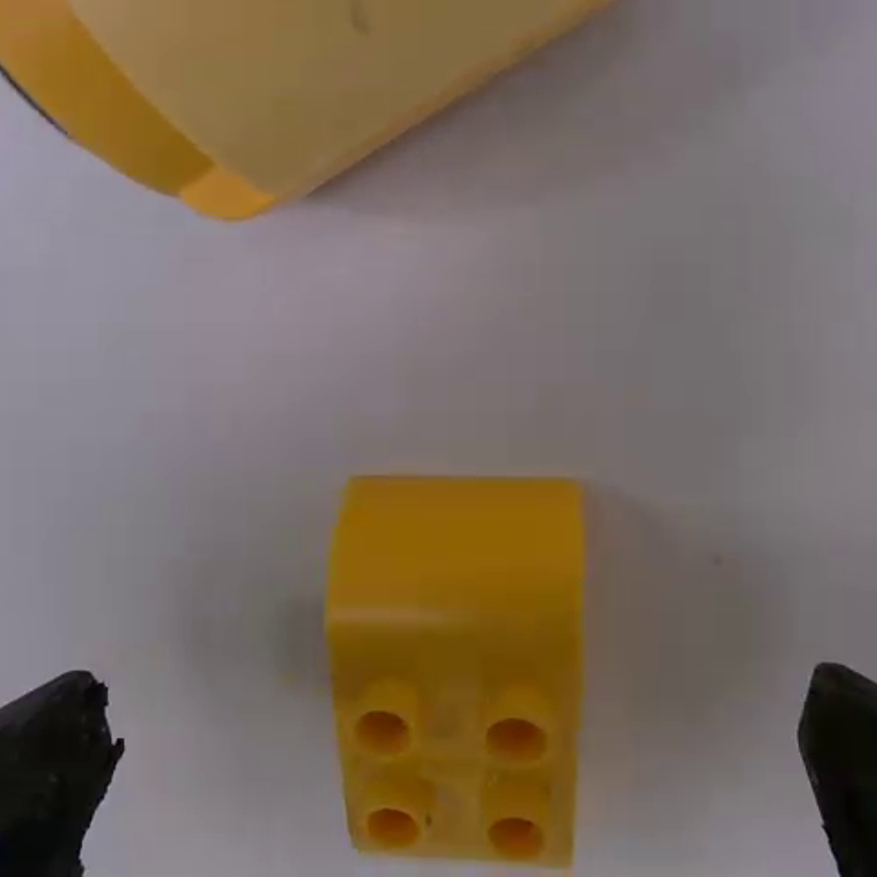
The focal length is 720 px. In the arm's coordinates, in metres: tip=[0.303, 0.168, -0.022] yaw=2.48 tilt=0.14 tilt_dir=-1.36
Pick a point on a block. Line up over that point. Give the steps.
Block: pixel (457, 585)
Spot straight below the gripper: (455, 709)
Offset right in the picture ≈ 0.001 m
Offset up in the picture ≈ 0.022 m
Picture right, in the arm's axes = (cos(yaw), sin(yaw)) = (cos(2.48), sin(2.48)) = (-0.789, 0.614)
Picture up, in the arm's axes = (-sin(yaw), cos(yaw)) = (-0.614, -0.789)
Move = offset right × picture right + offset up × picture up = 0.001 × (-0.789, 0.614) + 0.022 × (-0.614, -0.789) = (-0.014, -0.017) m
Goal = tip + move = (0.303, 0.168) + (-0.014, -0.017) = (0.289, 0.151) m
Distance to move = √((-0.014)² + (-0.017)²) = 0.022 m
Lined up before moving (within 0.02 m)? 0.022 ≥ 0.02, so no
